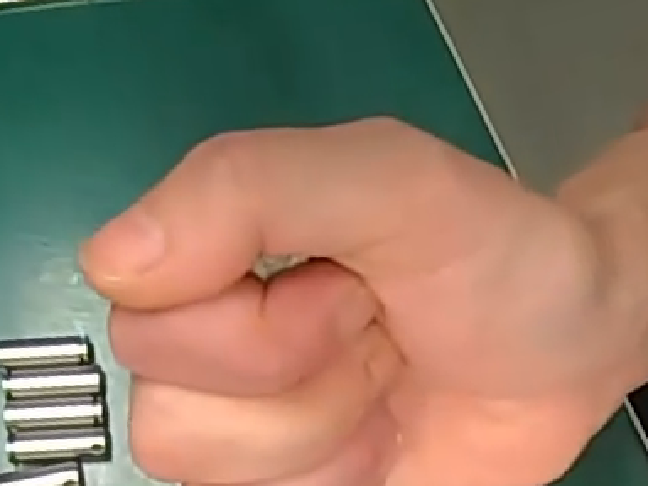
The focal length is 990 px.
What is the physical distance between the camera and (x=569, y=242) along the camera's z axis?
16.0 cm

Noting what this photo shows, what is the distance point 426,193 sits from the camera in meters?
0.144

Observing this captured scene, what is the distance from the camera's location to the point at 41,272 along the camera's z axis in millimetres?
258

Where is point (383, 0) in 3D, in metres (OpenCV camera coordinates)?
(0.017, -0.072, 0.301)

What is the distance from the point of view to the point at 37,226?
0.263m

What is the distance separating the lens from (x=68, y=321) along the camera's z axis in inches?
9.87

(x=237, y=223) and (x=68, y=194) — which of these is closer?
(x=237, y=223)

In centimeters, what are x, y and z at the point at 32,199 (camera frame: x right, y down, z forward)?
(-8.0, -1.2, 26.5)

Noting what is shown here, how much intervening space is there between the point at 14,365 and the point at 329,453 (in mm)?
115

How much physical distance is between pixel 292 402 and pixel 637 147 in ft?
0.412

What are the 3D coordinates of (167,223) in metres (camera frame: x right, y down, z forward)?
(-0.022, -0.003, 0.137)

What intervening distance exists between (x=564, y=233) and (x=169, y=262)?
63 millimetres

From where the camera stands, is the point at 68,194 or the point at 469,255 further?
the point at 68,194

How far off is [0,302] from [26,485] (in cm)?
5.0

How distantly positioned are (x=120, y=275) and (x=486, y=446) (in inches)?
3.14

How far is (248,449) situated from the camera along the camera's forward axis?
153 mm

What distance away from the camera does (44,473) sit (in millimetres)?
235

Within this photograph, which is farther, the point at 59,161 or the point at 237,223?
the point at 59,161

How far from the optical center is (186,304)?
0.461 ft

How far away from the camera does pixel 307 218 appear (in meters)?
0.141

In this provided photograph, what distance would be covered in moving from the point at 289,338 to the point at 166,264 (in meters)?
0.022
